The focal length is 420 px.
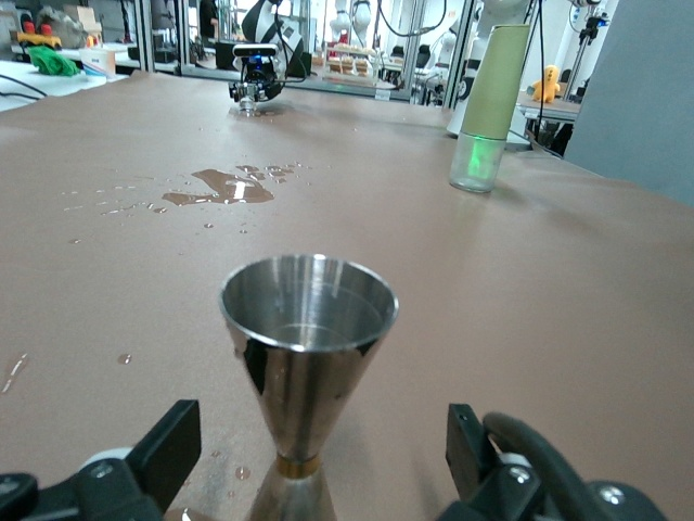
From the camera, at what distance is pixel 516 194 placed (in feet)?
2.217

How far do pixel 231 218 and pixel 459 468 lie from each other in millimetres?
374

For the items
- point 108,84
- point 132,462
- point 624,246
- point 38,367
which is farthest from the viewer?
point 108,84

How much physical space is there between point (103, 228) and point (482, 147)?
0.516 m

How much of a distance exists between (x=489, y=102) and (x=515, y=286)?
33.5cm

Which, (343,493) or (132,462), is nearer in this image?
(132,462)

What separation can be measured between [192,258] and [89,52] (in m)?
1.260

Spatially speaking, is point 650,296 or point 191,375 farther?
point 650,296

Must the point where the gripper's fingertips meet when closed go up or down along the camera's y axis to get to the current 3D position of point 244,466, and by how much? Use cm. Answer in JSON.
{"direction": "down", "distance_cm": 3.2}

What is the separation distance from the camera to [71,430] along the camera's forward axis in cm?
20.0

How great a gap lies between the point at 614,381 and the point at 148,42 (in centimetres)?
173.8

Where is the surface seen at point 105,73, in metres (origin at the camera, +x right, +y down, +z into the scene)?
(-0.766, -0.600, 1.305)

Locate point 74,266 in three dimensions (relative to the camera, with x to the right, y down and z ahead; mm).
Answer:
(-217, 1, 328)

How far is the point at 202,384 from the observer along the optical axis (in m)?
0.237

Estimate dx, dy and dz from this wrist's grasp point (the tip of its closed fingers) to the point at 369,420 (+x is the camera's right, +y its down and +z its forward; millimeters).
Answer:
(21, 23, 66)

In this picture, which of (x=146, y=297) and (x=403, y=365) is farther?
(x=146, y=297)

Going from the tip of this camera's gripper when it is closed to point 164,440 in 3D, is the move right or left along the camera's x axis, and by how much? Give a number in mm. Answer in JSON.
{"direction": "left", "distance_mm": 44}

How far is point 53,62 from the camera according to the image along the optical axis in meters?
1.273

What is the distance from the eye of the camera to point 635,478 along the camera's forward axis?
0.217m

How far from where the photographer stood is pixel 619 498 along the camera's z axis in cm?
9.3

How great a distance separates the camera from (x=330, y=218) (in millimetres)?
487

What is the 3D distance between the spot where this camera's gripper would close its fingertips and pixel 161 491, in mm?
62

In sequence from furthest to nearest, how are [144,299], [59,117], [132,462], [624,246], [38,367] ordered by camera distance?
[59,117] → [624,246] → [144,299] → [38,367] → [132,462]

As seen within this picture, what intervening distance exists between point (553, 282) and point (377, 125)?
82.4 centimetres

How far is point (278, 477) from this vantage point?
14.7 centimetres

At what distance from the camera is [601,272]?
1.454 feet

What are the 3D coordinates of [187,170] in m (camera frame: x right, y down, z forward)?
(-0.225, -0.130, 0.578)
